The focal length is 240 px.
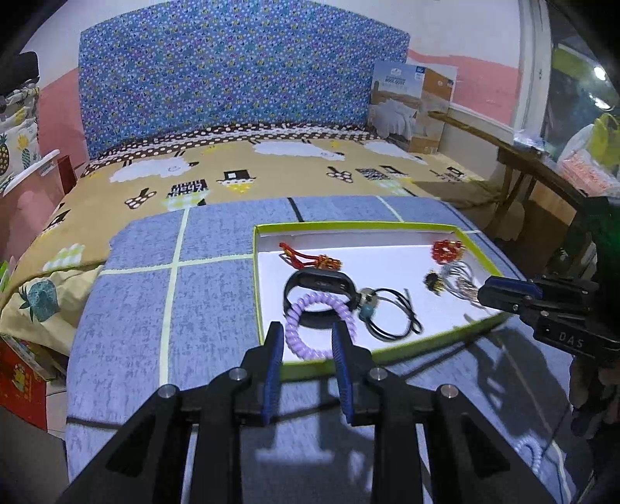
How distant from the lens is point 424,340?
0.500 ft

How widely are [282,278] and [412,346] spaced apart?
13.5cm

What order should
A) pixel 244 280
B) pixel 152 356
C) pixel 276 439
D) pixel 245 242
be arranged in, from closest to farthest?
pixel 276 439 < pixel 152 356 < pixel 244 280 < pixel 245 242

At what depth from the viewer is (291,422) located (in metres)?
0.132

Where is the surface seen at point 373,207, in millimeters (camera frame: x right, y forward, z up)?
(105, 359, 92)

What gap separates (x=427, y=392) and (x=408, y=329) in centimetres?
13.3

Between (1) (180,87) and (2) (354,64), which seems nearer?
(1) (180,87)

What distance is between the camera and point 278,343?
3.98 inches

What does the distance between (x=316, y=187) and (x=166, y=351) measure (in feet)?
1.677

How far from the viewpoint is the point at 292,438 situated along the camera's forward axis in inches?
4.86

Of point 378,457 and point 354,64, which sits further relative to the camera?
point 354,64

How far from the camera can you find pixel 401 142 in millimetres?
1109

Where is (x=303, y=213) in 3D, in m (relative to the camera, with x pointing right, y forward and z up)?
(-0.003, 0.325, 0.073)

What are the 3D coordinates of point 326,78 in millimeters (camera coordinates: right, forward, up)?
(111, 1039, 1066)

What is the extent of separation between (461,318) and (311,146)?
2.983 feet

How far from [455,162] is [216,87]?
137.4cm

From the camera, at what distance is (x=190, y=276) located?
0.724ft

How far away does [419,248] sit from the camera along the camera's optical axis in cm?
29.3

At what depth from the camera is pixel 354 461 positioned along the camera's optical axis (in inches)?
4.41

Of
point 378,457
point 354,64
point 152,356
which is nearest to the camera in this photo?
point 378,457

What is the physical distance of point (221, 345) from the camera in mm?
171

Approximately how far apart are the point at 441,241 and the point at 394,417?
310 mm
